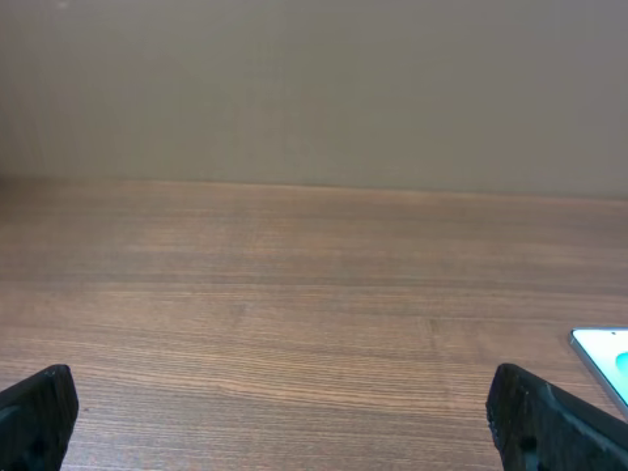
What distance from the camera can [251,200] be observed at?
0.585 meters

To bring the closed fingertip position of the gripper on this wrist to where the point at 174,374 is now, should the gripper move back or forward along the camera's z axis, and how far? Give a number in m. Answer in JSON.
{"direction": "forward", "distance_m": 0.219}

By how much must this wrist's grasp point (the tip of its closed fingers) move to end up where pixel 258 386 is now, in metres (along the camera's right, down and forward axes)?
(-0.034, 0.077, 0.213)

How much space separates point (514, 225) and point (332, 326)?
0.305m

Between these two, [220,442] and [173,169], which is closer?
[220,442]

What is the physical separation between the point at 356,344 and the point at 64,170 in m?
0.562

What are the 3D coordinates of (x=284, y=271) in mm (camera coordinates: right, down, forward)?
(-31, 37, 440)

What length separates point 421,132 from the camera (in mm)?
593

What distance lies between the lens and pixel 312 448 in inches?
10.53

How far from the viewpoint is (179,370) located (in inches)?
12.53

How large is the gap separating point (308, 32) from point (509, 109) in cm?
28.1

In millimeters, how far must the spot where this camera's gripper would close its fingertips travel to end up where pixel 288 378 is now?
234

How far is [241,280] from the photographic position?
0.424m

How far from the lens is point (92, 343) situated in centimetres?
33.9

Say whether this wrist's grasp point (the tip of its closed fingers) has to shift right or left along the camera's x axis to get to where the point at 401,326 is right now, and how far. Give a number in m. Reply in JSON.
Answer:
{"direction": "right", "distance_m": 0.082}

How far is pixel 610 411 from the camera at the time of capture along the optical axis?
304mm

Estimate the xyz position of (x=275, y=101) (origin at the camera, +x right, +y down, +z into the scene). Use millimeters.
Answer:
(-54, -184, 581)

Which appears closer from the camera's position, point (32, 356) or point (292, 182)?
point (32, 356)

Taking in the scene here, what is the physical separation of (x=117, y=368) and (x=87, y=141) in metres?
0.441

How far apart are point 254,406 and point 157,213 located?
13.27 inches

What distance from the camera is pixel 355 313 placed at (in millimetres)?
385

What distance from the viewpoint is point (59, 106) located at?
599mm

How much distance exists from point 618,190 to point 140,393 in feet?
2.172

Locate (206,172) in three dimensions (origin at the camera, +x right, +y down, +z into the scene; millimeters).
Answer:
(-166, -97, 639)

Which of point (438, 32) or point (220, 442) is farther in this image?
point (438, 32)

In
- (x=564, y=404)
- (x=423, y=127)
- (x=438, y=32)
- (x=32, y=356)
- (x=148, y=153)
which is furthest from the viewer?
(x=148, y=153)

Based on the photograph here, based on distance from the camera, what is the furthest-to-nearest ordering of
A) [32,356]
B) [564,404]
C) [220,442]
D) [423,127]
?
[423,127] → [32,356] → [220,442] → [564,404]
